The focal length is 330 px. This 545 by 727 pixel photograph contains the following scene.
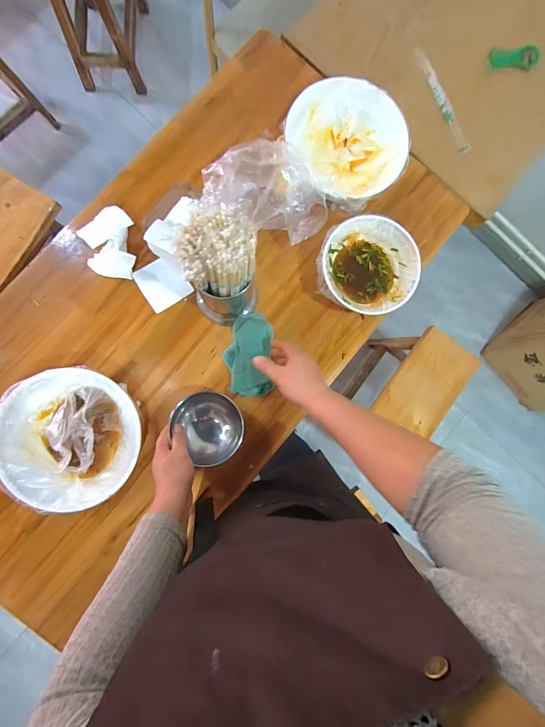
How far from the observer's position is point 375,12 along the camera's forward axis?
72.0 centimetres

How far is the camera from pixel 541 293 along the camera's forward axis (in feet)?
5.013

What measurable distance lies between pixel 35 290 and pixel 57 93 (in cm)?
131.7

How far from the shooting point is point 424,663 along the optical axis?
6.47 inches

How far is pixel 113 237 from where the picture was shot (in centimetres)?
60.6

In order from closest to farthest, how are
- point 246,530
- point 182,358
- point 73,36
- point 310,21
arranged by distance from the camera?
1. point 246,530
2. point 182,358
3. point 310,21
4. point 73,36

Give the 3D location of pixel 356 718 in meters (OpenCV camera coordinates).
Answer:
(0.037, 0.155, 0.143)

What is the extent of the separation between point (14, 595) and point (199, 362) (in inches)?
21.07

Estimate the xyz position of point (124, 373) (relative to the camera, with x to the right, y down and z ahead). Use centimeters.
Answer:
(-28.5, 1.9, 63.2)

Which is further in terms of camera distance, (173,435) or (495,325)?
(495,325)

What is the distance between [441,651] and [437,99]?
0.951m

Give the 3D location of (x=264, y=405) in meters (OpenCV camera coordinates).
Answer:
(-0.015, 0.084, 0.655)

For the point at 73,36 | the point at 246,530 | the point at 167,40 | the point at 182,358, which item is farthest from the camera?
the point at 167,40

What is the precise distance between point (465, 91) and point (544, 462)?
1.578 meters

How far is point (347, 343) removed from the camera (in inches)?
26.65

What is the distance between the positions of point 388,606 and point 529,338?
142.8 centimetres

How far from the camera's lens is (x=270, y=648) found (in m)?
0.191

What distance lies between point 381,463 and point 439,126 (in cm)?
75.2

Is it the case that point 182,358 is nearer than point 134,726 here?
No

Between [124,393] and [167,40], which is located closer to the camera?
[124,393]

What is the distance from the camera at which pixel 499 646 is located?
6.50 inches

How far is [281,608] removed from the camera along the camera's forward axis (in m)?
0.217

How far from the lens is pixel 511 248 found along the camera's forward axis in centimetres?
148.3
